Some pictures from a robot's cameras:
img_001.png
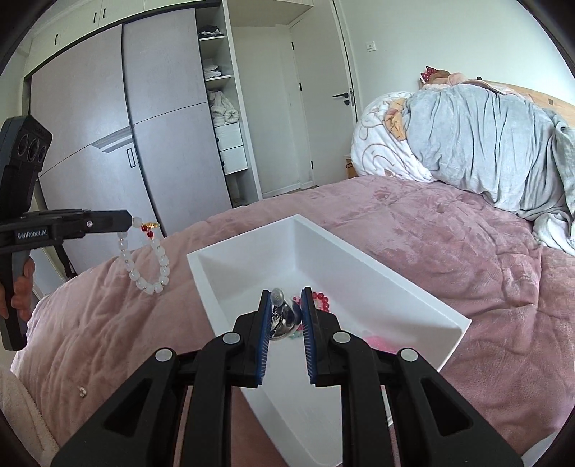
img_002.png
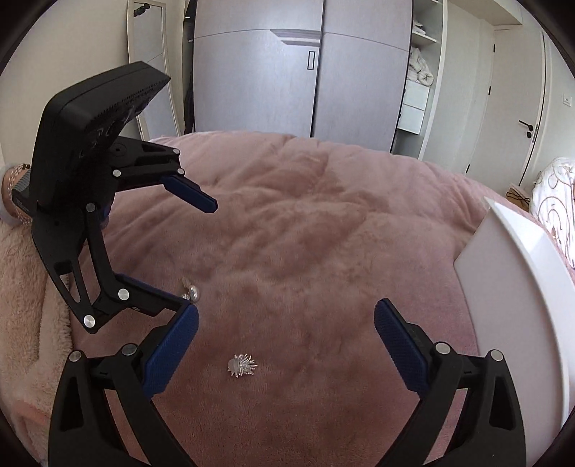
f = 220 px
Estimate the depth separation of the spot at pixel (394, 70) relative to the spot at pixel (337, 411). Close to 90.1 cm.
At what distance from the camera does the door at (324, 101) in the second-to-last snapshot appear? Approximately 182.0 cm.
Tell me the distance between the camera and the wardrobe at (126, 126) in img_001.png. Somewhere near 106.8 cm.
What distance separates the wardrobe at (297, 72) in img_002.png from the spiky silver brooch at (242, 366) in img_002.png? My estimate is 154.2 cm.
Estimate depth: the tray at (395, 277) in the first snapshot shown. I'd estimate 20.5 cm.
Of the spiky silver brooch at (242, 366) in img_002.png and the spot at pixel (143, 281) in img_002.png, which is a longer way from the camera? That would be the spot at pixel (143, 281) in img_002.png.
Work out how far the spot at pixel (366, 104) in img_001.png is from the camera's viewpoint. 146.8 cm from the camera.
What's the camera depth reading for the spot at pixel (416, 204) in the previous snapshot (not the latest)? 54.5 cm.
